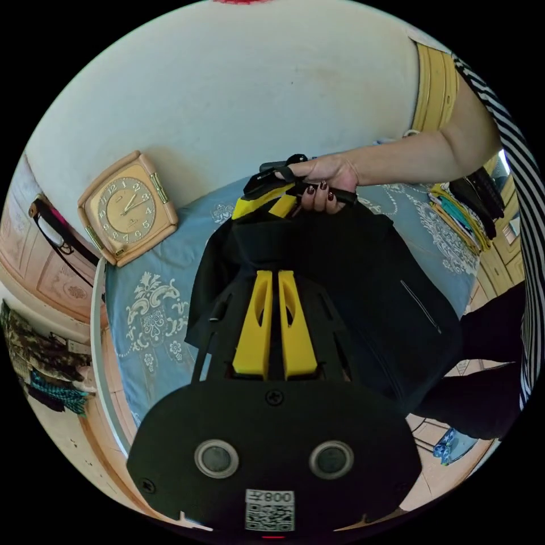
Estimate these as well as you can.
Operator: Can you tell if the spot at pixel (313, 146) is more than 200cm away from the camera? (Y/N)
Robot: N.
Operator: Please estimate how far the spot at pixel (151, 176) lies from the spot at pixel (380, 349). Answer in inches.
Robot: Approximately 37.5in.
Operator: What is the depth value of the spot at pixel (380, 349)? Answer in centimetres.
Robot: Approximately 32.4cm.
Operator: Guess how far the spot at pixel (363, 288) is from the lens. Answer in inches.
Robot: Approximately 15.7in.
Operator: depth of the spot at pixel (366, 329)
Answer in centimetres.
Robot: Approximately 35.7cm.
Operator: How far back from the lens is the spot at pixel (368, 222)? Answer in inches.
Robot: Approximately 18.4in.
